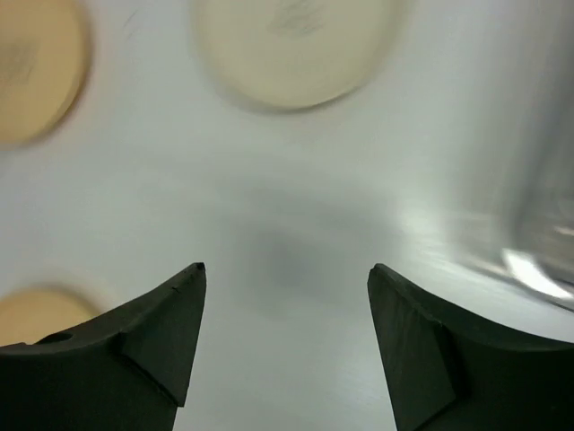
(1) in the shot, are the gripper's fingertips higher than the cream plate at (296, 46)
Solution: no
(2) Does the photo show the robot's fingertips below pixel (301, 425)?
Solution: no
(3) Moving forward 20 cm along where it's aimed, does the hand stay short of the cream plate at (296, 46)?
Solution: yes
